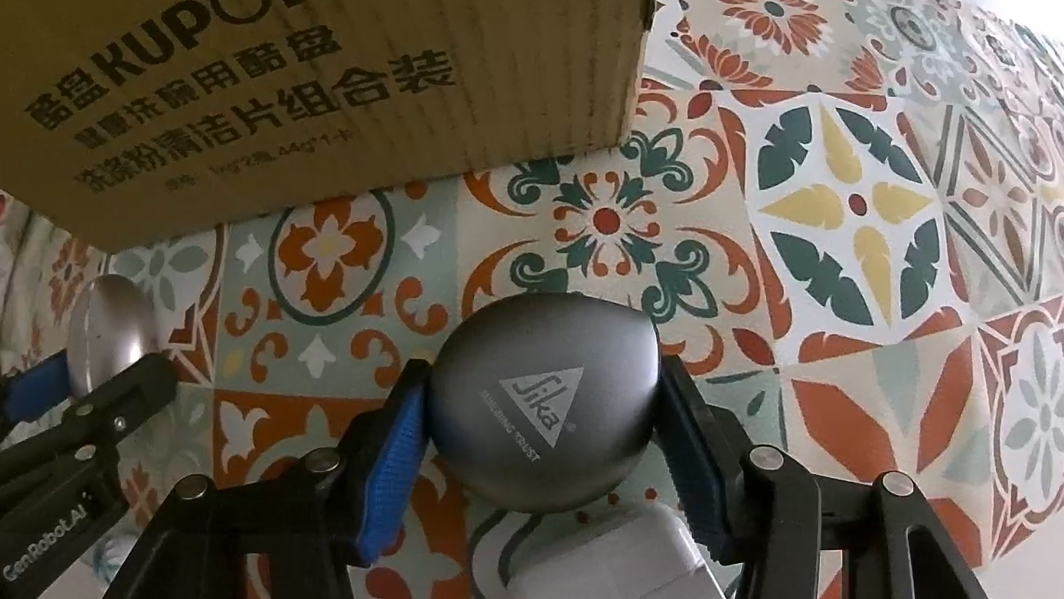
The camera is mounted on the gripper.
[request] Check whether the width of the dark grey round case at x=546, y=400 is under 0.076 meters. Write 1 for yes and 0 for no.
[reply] 1
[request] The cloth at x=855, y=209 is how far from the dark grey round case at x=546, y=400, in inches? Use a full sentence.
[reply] The real-world distance between the dark grey round case at x=546, y=400 and the cloth at x=855, y=209 is approximately 4.9 inches.
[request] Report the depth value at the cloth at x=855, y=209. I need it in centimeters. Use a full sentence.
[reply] The cloth at x=855, y=209 sits 13.7 centimeters from the camera.
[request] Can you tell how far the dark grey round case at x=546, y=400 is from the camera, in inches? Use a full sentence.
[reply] Measured from the camera, the dark grey round case at x=546, y=400 is 3.7 inches away.
